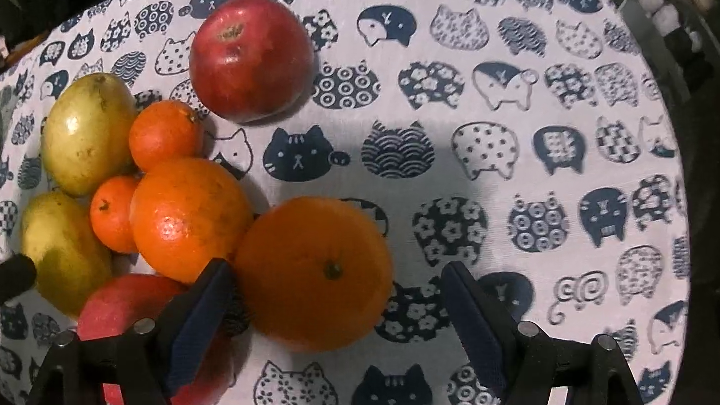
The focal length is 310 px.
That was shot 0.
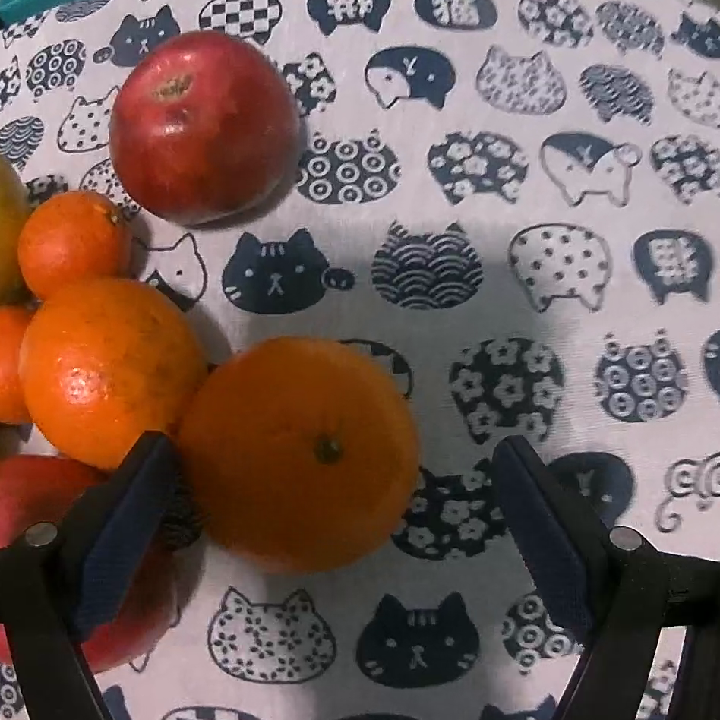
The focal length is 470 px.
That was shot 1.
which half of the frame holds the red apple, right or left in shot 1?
left
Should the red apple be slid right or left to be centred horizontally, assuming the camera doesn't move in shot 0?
right
